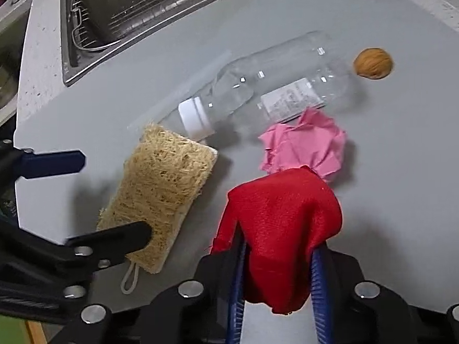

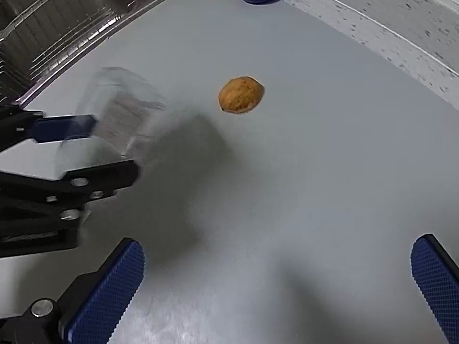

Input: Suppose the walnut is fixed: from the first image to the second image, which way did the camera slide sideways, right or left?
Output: right
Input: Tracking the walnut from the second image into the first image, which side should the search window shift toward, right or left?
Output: right
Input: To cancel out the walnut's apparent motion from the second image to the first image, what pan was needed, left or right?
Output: right
